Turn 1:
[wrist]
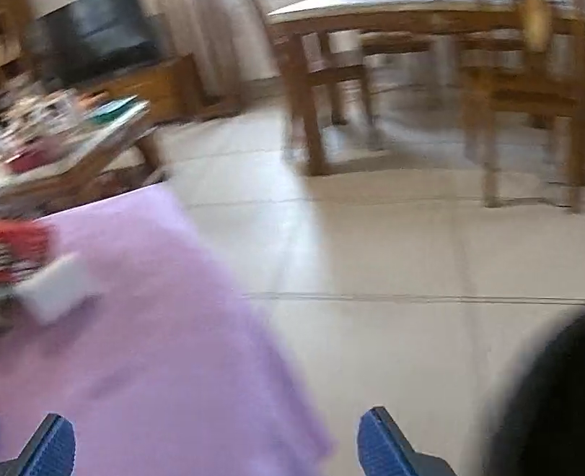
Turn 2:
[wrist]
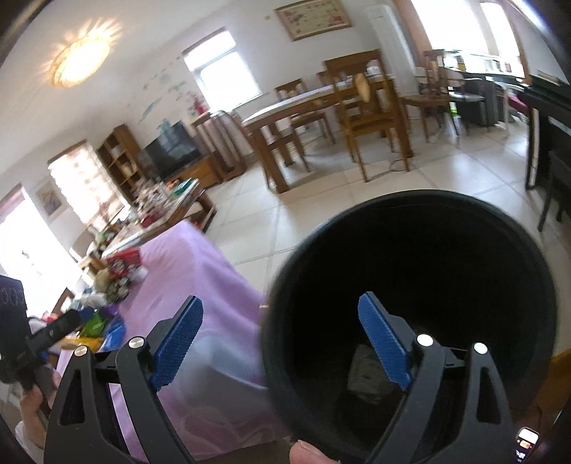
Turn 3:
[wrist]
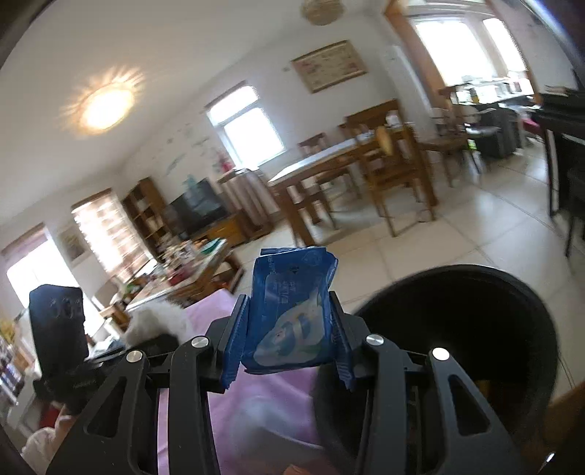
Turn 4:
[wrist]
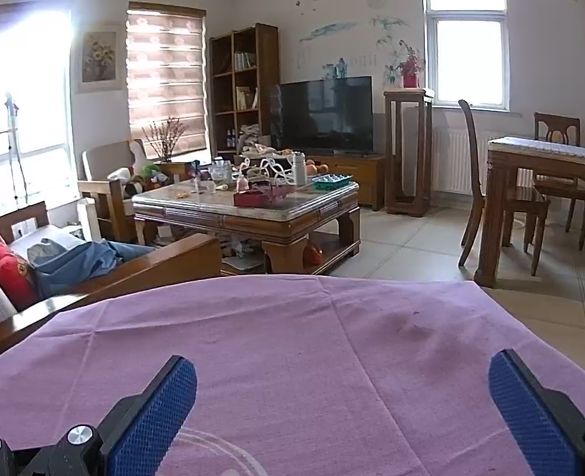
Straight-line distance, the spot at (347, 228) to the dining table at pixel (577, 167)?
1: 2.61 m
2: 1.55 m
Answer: 2: 1.55 m
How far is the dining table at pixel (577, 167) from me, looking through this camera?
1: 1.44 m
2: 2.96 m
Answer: 1: 1.44 m
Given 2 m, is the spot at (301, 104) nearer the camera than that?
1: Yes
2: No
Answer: 2: No
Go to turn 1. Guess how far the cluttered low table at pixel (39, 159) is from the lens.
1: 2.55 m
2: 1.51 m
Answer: 2: 1.51 m
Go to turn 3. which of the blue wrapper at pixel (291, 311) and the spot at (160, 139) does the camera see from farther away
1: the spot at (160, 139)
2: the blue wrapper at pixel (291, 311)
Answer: 1: the spot at (160, 139)
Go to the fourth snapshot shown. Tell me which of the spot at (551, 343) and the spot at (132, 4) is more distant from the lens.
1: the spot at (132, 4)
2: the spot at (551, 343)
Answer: 1: the spot at (132, 4)
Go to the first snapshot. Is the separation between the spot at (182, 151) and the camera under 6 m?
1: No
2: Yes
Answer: 2: Yes
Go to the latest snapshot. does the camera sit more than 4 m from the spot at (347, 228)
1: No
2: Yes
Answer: 1: No
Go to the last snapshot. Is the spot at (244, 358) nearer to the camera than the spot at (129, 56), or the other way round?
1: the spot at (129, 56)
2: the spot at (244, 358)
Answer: 2: the spot at (244, 358)
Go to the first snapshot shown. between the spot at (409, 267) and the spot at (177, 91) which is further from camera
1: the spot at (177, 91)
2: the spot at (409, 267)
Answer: 1: the spot at (177, 91)
